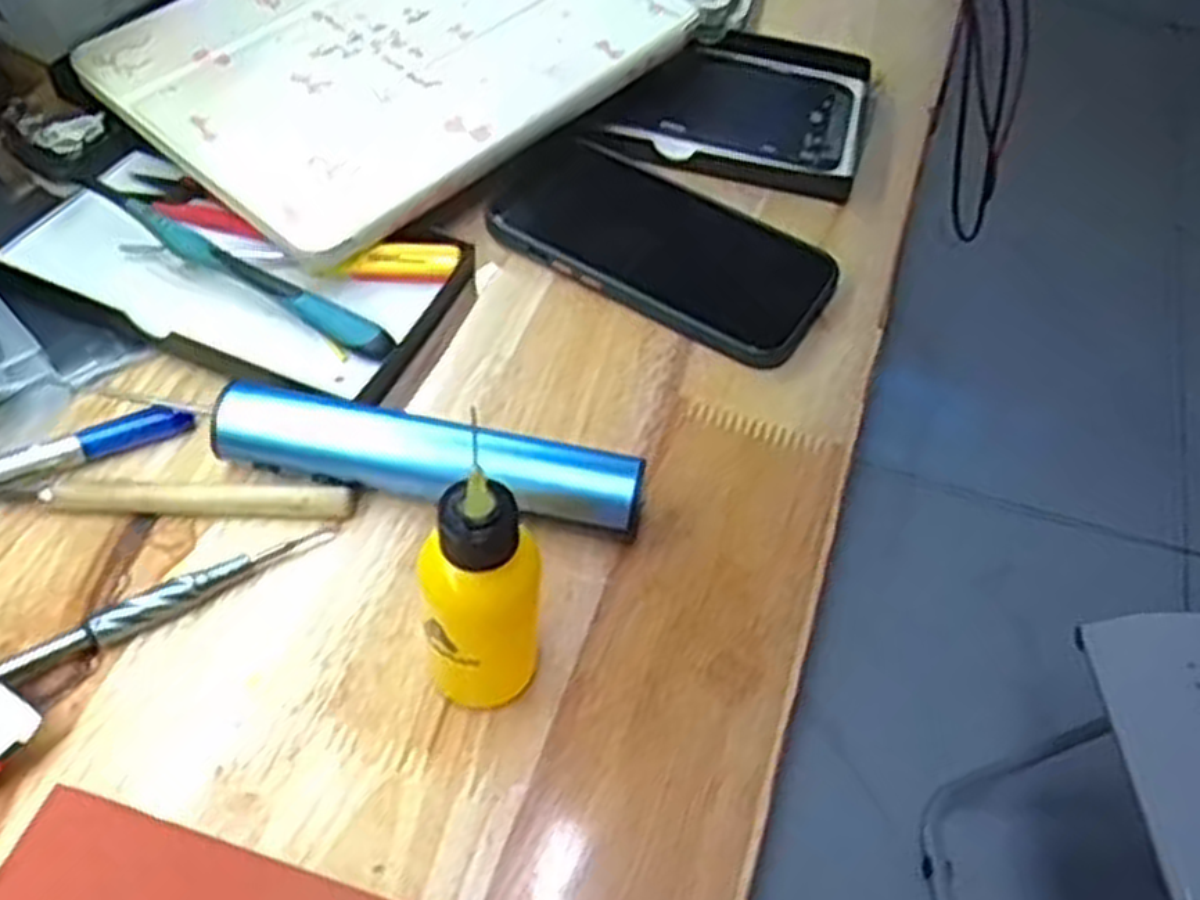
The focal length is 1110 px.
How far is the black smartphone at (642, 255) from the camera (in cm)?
48.9
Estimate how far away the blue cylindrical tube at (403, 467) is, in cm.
39.7
